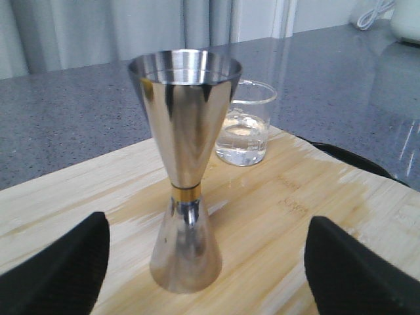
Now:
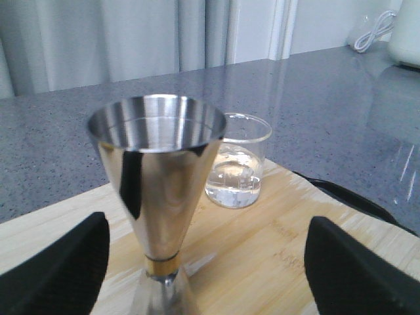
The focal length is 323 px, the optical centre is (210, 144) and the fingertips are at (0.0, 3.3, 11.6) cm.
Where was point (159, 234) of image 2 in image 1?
[185, 162]
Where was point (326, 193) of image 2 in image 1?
[327, 154]
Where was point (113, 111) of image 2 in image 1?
[149, 60]
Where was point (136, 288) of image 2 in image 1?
[159, 227]
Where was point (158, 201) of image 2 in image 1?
[185, 129]
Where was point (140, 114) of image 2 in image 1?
[169, 66]
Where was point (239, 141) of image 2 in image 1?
[247, 102]
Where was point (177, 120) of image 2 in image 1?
[198, 72]
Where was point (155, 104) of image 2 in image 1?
[180, 58]
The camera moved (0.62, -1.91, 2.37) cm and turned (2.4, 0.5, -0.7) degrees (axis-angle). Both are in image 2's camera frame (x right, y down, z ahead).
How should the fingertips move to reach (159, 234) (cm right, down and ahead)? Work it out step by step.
Same point in image 1: (185, 162)
Lens distortion: small
Corrected for the turn = (185, 162) rotated by (-2.4, -0.5, 0.7) degrees = (182, 175)
Parallax in y = 175 - 234 = -59 px
Pixels from centre = 175 - 144 = 31 px
Depth = (focal length × move down - pixels from centre × move ahead) / parallax = (323 × (-1.91) - 31 × 2.37) / (-59) = (-616.93 - 73.47) / (-59) = -690.4 / (-59) = 11.7 cm
Right of the camera = (x - centre x) × depth / focal length = (159 - 210) × 11.7 / 323 = -1.8 cm
Down from the camera = (y - centre y) × depth / focal length = (234 - 144) × 11.7 / 323 = 3.3 cm
Offset = (right, down, depth) - fingertips = (-1.8, 3.3, 11.7) - (0.0, 3.3, 11.6) = (-1.8, 0.0, 0.1) cm
Between the fingers? yes
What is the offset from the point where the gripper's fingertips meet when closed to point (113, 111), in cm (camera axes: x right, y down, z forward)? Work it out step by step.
Same point in image 1: (149, 60)
Lens distortion: small
Corrected for the turn = (149, 60) rotated by (-2.4, -0.5, 0.7) degrees = (148, 73)
Parallax in y = 73 - 111 = -38 px
Pixels from centre = 73 - 144 = -71 px
Depth = (focal length × move down - pixels from centre × move ahead) / parallax = (323 × (-1.91) - (-71) × 2.37) / (-38) = (-616.93 - (-168.27)) / (-38) = -448.66 / (-38) = 11.8 cm
Right of the camera = (x - centre x) × depth / focal length = (113 - 210) × 11.8 / 323 = -3.5 cm
Down from the camera = (y - centre y) × depth / focal length = (111 - 144) × 11.8 / 323 = -1.2 cm
Offset = (right, down, depth) - fingertips = (-3.5, -1.2, 11.8) - (0.0, 3.3, 11.6) = (-3.5, -4.5, 0.2) cm
Between the fingers? no
